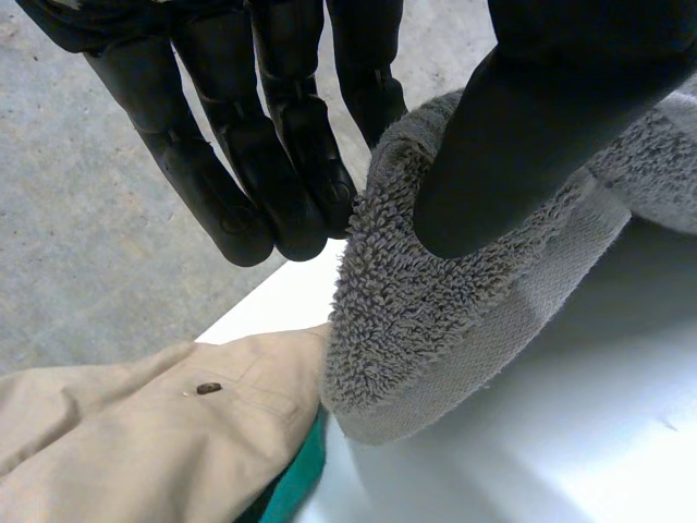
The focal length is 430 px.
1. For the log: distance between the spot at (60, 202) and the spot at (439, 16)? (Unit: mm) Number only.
547
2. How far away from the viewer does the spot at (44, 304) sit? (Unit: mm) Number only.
517
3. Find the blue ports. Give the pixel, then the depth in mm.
no blue ports visible
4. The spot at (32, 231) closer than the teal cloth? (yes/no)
no
